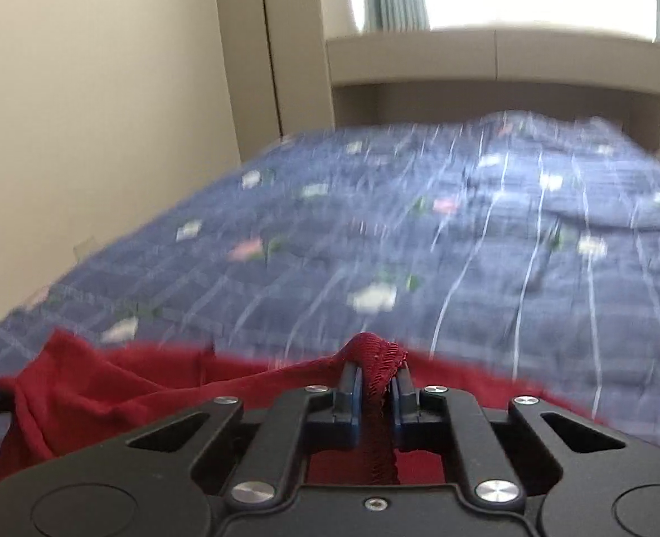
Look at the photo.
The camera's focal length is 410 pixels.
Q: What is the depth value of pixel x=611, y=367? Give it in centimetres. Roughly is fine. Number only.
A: 26
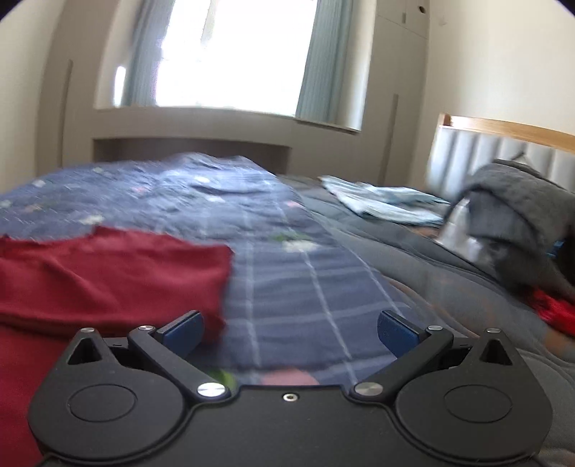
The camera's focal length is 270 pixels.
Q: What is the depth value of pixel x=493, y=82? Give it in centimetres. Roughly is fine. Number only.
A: 104
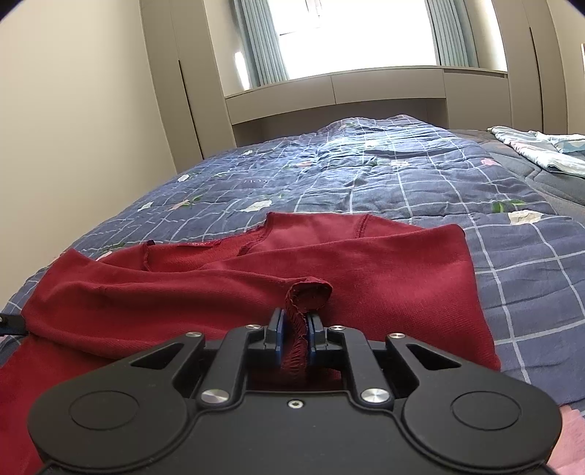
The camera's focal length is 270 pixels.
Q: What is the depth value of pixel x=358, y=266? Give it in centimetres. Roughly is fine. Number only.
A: 18
